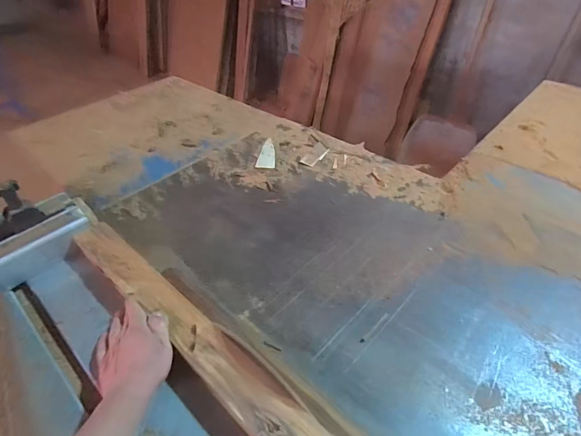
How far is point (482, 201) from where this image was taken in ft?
2.30

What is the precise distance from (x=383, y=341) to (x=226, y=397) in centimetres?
21.9

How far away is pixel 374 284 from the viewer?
573mm

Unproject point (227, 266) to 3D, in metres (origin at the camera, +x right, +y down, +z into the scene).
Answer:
(-0.104, 0.080, 0.613)

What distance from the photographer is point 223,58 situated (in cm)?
260.7

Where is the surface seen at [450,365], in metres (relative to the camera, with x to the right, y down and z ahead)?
(0.204, 0.189, 0.473)

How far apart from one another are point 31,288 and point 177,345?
0.31 m

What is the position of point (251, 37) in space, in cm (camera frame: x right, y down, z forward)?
(-26.6, -121.7, 249.6)

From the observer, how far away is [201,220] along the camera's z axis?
70.4cm

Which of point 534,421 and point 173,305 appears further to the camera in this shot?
point 173,305

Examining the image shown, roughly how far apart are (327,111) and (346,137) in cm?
20.1

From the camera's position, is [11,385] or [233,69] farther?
[233,69]

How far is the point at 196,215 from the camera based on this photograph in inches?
28.06

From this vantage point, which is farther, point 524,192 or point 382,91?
point 382,91

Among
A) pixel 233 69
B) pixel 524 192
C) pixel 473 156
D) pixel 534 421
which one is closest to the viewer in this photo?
pixel 534 421

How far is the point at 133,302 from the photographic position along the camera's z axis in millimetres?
521

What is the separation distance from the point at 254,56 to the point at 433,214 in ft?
7.58

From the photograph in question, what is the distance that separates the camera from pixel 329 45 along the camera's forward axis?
6.832 feet

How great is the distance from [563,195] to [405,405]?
1.779 feet

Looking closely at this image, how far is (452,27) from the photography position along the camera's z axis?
1977 millimetres

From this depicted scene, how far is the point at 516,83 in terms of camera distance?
5.708 ft

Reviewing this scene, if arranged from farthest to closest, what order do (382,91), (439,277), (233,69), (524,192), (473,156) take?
(233,69) → (382,91) → (473,156) → (524,192) → (439,277)

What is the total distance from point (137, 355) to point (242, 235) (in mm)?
282
